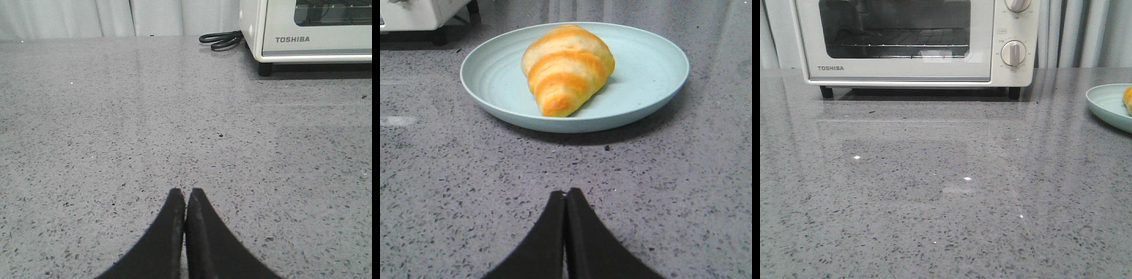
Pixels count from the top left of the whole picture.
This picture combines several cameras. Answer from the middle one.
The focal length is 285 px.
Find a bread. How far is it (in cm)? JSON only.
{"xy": [566, 66], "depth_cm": 22.9}
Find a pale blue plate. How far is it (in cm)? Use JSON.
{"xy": [647, 70], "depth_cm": 28.9}
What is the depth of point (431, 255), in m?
0.143
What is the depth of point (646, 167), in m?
0.188
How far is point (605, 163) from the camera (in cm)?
19.2
